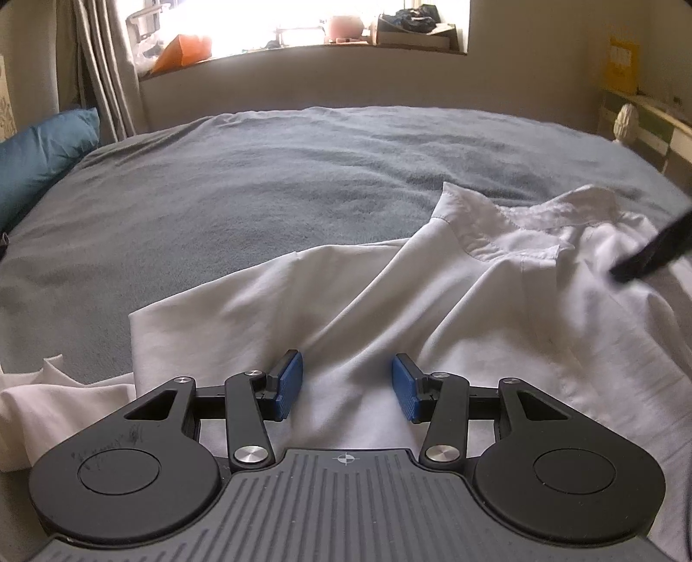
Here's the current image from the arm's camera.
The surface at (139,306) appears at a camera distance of 0.19 m.
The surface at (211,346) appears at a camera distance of 0.15 m.
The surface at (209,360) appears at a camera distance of 0.15 m.
